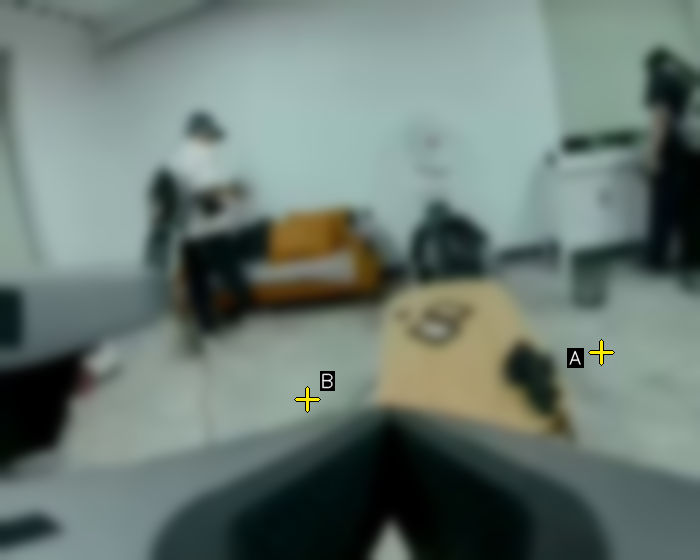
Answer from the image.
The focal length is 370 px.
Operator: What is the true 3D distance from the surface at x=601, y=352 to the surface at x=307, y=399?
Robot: 1.39 m
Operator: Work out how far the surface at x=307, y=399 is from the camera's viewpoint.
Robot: 1.78 m
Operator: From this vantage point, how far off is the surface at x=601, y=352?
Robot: 1.50 m
